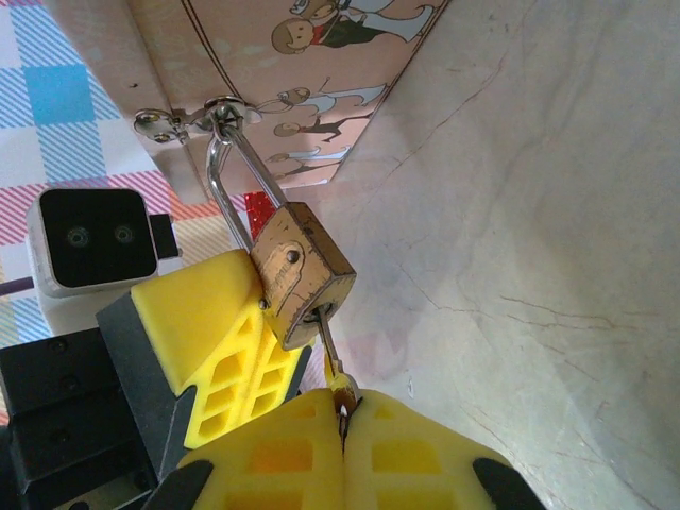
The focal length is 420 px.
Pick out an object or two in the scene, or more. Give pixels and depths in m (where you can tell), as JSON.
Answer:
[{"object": "padlock", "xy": [303, 276], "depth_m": 0.099}, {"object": "key", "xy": [332, 356]}]

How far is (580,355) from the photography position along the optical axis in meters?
0.078

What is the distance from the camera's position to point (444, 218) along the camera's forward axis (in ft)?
0.397

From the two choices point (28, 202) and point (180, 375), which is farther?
point (28, 202)

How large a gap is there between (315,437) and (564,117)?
0.071 metres

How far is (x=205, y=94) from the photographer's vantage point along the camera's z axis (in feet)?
0.379

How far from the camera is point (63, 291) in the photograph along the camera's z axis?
160 mm

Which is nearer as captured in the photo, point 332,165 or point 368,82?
point 368,82

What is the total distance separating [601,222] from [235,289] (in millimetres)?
83

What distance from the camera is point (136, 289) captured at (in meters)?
0.114

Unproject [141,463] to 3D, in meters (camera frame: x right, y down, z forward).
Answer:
(-0.064, 0.069, 0.138)

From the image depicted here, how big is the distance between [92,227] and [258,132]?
0.082 m

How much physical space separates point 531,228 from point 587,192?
0.052 ft

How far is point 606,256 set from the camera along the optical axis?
0.069 meters

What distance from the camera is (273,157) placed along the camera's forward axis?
179 mm

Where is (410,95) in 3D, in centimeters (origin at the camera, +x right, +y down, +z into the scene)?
(2.3, -5.0, 12.9)

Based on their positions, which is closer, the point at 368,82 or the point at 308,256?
the point at 308,256

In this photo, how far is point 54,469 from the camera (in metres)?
0.127
